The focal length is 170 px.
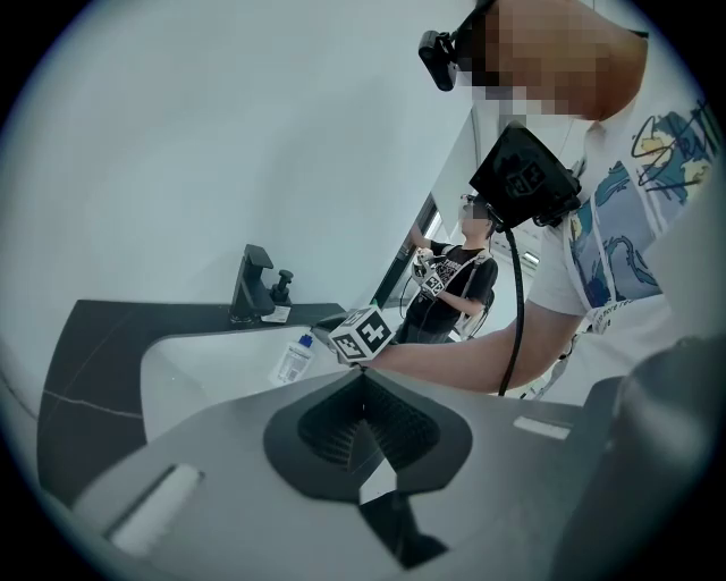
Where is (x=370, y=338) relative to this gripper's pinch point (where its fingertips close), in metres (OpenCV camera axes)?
(0.003, 0.027, 0.154)

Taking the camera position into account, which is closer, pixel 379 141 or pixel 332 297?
pixel 379 141

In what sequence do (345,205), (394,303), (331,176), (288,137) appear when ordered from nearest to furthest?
(288,137), (331,176), (345,205), (394,303)

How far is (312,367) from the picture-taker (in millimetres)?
446

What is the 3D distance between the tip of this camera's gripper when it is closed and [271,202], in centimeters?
41.3

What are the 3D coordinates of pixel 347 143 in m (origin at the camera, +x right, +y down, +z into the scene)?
(-0.043, -0.397, 0.387)

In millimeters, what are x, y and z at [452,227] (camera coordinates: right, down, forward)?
(1141, -781, 2001)

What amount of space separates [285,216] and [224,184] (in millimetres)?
161

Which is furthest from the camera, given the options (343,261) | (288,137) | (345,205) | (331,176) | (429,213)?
(429,213)

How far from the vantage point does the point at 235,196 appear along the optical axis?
0.933ft

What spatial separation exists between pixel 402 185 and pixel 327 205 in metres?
0.365

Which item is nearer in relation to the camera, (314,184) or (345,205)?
(314,184)

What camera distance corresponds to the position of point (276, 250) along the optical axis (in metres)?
0.421

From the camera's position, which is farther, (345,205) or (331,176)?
(345,205)

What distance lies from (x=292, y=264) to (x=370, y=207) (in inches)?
13.35

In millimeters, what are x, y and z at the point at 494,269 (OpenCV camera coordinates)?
(686, -97, 773)

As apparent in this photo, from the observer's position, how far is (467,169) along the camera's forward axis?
1484 mm

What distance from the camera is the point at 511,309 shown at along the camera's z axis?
262.1 centimetres

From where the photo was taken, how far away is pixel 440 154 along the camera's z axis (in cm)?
69.6

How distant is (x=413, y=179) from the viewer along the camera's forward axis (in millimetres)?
664

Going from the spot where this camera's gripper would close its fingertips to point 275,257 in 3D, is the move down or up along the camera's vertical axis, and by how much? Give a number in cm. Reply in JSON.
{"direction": "up", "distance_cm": 13.7}

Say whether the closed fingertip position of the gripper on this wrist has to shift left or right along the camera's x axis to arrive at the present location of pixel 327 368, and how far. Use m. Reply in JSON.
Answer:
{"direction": "left", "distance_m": 0.109}

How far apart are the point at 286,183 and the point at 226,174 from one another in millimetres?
136

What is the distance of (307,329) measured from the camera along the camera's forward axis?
50.1cm

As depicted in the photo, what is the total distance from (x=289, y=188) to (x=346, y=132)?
0.222 metres

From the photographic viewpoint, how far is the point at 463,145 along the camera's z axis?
1.180 metres

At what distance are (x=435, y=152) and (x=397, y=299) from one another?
164.5cm
